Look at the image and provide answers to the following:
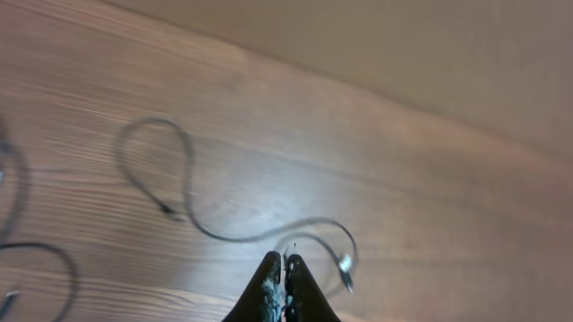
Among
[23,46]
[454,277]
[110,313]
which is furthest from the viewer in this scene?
[454,277]

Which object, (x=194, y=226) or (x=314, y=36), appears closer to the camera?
(x=194, y=226)

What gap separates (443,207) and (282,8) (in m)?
0.43

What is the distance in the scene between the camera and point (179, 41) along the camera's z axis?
0.47 metres

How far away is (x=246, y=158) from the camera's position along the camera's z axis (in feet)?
1.50

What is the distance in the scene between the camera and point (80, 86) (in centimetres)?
41.5

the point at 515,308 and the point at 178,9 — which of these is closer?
the point at 178,9

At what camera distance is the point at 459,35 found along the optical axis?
15.79 inches

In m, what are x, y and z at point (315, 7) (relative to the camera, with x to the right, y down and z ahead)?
(0.039, -0.204, 0.400)

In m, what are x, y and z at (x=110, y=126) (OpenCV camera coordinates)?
(-0.243, -0.048, 0.414)

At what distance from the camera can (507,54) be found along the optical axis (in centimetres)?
41.6

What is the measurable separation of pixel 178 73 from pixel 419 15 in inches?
13.70

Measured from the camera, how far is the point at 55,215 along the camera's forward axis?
37.2 centimetres

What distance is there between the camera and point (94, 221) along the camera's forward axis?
38.3 cm

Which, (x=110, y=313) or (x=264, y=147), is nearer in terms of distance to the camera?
(x=110, y=313)

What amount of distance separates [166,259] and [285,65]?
0.35 meters

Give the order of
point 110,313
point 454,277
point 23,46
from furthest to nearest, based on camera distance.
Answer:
point 454,277 → point 23,46 → point 110,313

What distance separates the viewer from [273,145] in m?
0.47

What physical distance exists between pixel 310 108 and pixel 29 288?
0.44 metres

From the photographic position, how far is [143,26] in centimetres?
46.1

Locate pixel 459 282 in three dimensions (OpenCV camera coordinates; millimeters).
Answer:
(296, 209, 514)

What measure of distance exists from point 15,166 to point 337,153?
0.44 metres

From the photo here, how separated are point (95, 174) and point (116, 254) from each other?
0.355 feet
